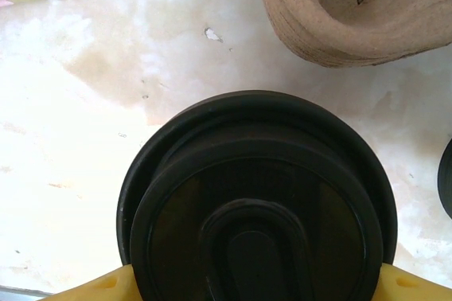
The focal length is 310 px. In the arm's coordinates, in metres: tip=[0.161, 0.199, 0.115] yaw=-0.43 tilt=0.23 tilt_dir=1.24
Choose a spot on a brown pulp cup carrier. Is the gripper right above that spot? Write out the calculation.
Brown pulp cup carrier: pixel (329, 3)
Going straight down, the gripper lands at: (256, 284)
Offset right in the image: about 0.033 m
Offset up in the image: about 0.096 m
Image right, in the arm's axes = (cos(yaw), sin(yaw)) = (cos(-0.43), sin(-0.43)) = (0.909, -0.417)
Image up, in the arm's axes = (-sin(yaw), cos(yaw)) = (0.417, 0.909)
Move = offset right * image right + offset up * image up = 0.033 * (0.909, -0.417) + 0.096 * (0.417, 0.909) = (0.070, 0.074) m
Goal = tip + move = (0.161, 0.199) + (0.070, 0.074) = (0.231, 0.273) m
Length of the move = sqrt(0.070^2 + 0.074^2) = 0.102 m
Lined up (within 0.02 m)? 0.102 >= 0.02, so no
